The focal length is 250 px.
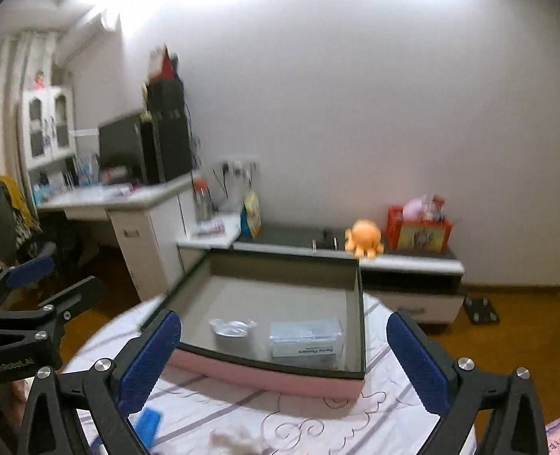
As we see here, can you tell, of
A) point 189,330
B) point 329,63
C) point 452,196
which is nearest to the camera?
point 189,330

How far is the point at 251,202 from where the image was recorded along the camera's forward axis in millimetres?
1291

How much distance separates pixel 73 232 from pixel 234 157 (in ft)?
4.583

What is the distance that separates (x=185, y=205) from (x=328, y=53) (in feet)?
3.634

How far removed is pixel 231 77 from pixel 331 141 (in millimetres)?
657

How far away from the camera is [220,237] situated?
48.32 inches

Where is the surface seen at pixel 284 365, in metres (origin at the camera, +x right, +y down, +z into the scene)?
(0.004, 0.138, 0.221)

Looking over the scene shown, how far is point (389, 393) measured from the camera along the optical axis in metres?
0.218

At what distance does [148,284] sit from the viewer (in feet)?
3.915

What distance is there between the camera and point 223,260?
1.477ft

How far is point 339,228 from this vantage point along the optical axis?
1379 millimetres

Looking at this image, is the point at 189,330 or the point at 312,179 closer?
the point at 189,330

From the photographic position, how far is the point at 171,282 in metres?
1.176

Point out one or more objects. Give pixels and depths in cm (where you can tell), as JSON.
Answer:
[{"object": "clear case", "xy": [307, 343]}, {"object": "white plug", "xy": [233, 334], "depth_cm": 26.2}, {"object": "box", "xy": [247, 373], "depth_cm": 23.1}]

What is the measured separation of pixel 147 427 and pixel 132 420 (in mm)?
29

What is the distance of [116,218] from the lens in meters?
1.041

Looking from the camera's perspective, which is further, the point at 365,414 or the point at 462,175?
the point at 462,175

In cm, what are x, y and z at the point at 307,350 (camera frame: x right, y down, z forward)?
(2.9, 12.8, 23.4)
